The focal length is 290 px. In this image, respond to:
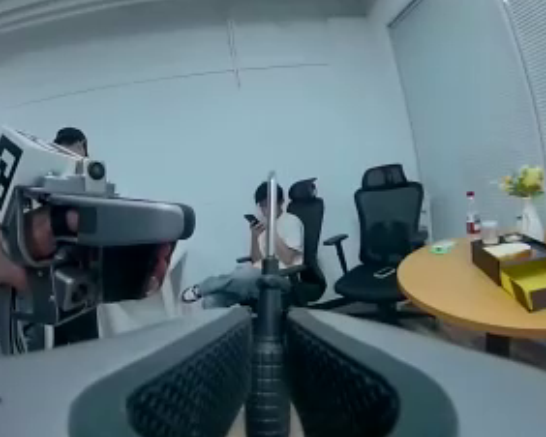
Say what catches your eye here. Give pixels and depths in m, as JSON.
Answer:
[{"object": "screwdriver", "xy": [266, 376], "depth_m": 0.107}]

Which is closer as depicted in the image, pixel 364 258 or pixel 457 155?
pixel 457 155

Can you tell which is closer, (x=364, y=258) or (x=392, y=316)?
(x=392, y=316)

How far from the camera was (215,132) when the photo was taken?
220.8 centimetres

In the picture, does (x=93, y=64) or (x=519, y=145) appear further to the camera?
(x=93, y=64)

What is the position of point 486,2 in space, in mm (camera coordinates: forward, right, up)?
(1153, 1242, 1182)

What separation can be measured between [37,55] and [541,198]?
388.8cm

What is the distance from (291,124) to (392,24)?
125.2cm

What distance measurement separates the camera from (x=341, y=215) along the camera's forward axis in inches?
92.61

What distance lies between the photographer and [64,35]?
6.482 ft

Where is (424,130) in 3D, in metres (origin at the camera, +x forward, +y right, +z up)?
(2.054, 1.196, 0.661)

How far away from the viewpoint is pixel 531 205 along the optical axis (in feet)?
2.97

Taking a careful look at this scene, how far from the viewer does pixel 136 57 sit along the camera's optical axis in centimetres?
208.7

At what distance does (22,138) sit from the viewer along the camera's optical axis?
182 millimetres

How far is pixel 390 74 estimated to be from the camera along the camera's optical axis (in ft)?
7.33

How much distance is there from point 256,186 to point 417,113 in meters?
1.42

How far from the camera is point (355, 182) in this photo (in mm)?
2347

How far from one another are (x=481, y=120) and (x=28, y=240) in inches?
81.10
